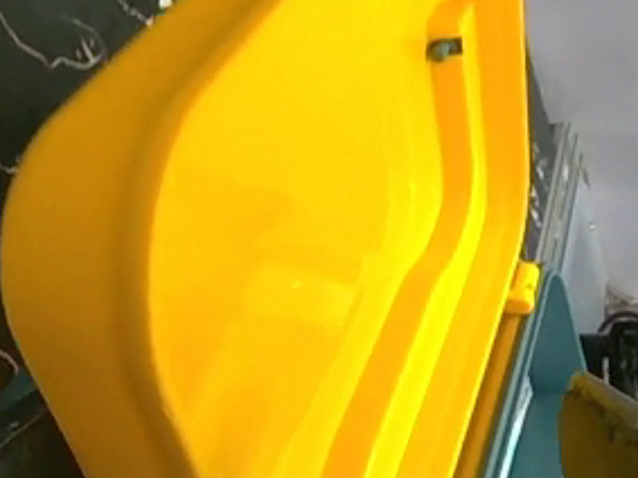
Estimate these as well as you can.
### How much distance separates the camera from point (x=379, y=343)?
24.8 cm

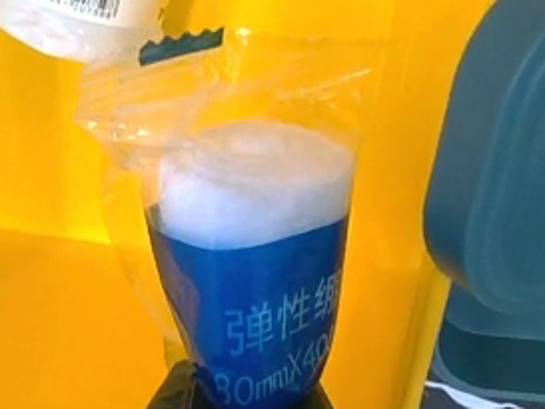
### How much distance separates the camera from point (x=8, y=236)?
25.8 cm

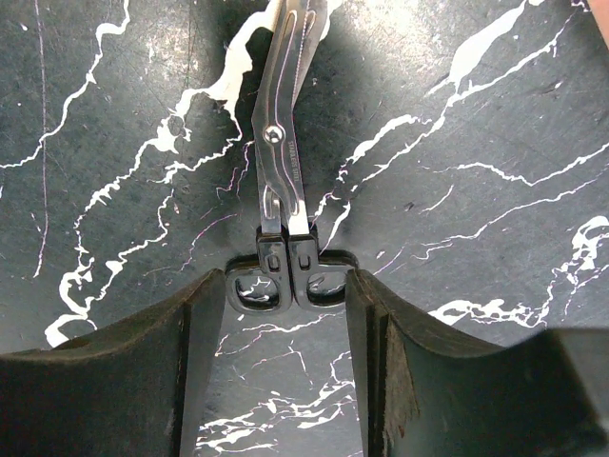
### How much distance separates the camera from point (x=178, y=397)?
8.8 cm

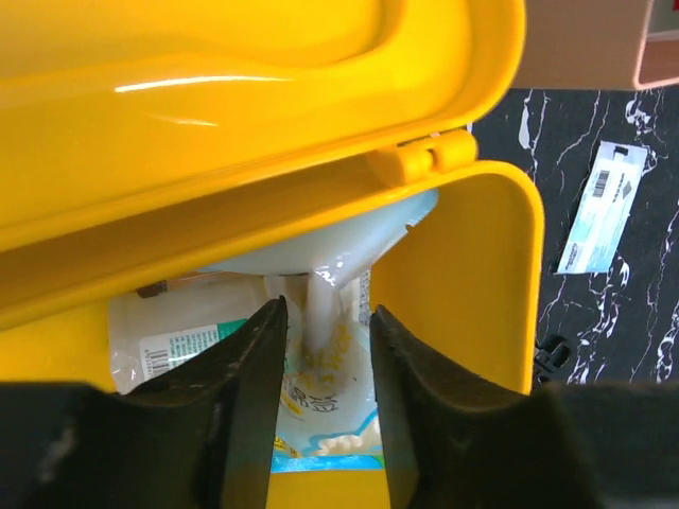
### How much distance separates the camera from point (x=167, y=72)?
8.4 cm

